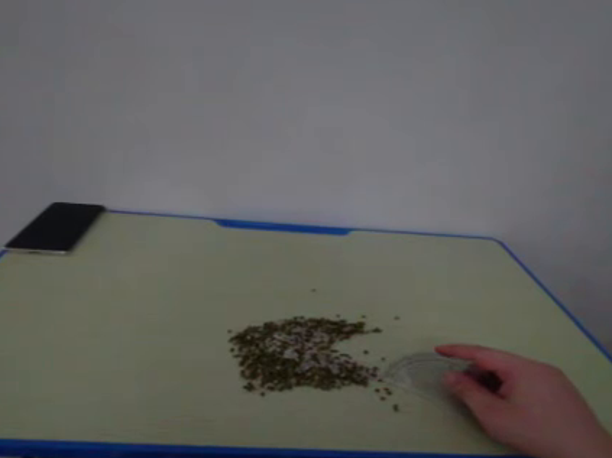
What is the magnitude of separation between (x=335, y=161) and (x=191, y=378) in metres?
0.459

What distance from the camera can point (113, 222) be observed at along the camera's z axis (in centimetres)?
59.2

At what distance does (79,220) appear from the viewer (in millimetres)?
587

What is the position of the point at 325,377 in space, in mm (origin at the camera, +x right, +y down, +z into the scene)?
(17, 165, 362)

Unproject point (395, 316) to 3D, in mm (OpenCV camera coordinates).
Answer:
(94, 122, 473)

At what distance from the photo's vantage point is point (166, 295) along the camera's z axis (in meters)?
0.455

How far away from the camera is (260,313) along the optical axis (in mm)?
443

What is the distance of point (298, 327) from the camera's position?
0.424 meters

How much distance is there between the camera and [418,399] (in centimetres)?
35.2

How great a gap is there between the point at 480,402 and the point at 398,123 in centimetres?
51.0

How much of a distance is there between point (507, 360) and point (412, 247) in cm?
32.0

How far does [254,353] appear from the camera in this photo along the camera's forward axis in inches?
14.87

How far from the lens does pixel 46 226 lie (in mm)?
558

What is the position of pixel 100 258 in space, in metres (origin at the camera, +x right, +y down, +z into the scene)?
(-0.231, 0.044, 0.509)

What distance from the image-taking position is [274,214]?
2.172 ft
